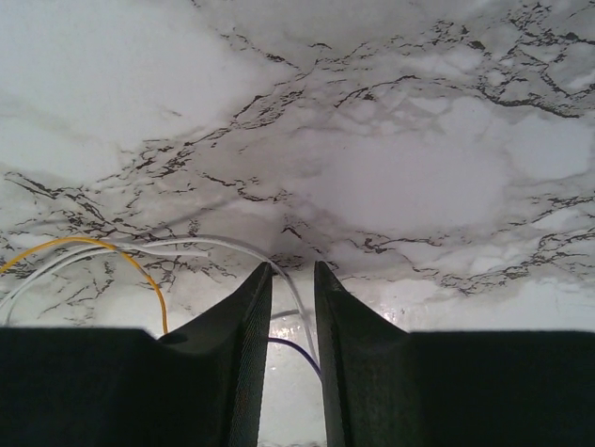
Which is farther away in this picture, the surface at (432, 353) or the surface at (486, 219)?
The surface at (486, 219)
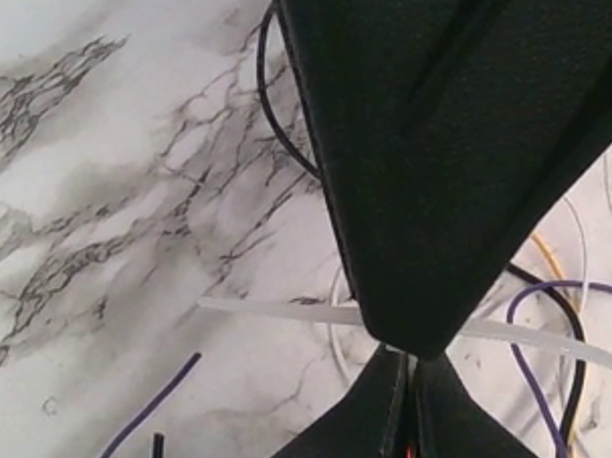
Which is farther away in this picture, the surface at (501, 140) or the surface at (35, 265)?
The surface at (35, 265)
